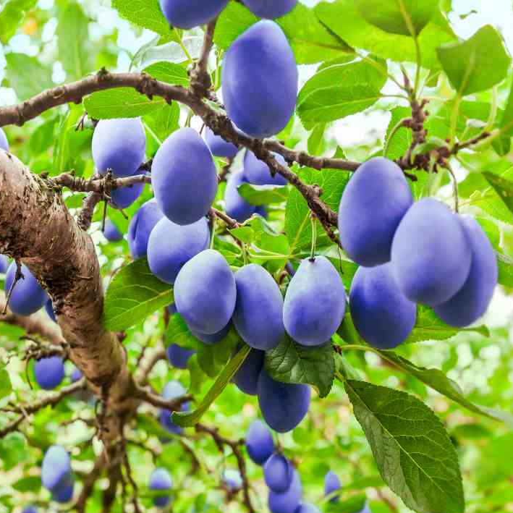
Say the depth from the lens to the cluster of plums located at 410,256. 0.224 metres
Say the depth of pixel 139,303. 0.346 metres
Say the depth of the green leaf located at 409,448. 0.308 metres
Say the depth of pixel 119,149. 0.344 metres
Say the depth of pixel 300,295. 0.279 metres
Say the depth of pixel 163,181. 0.278 metres
